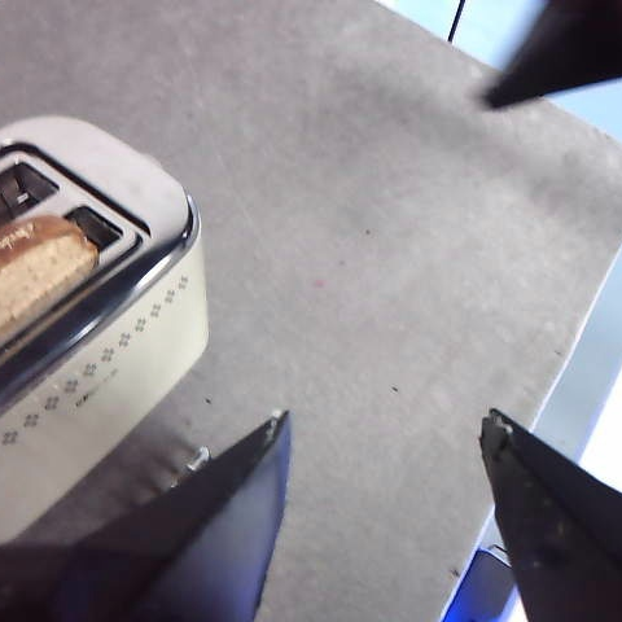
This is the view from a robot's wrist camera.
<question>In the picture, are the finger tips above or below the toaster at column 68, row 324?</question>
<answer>below</answer>
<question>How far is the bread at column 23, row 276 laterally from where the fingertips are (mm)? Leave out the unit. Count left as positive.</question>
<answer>184</answer>
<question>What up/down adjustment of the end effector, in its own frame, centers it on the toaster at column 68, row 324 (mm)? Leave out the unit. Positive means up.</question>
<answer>-50</answer>
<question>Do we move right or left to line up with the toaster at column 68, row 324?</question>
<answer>left</answer>
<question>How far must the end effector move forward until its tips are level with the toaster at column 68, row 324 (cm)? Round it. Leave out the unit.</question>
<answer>19</answer>
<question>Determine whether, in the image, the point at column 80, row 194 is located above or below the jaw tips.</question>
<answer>above</answer>
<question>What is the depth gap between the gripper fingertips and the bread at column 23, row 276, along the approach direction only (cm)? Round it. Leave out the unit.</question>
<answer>17</answer>
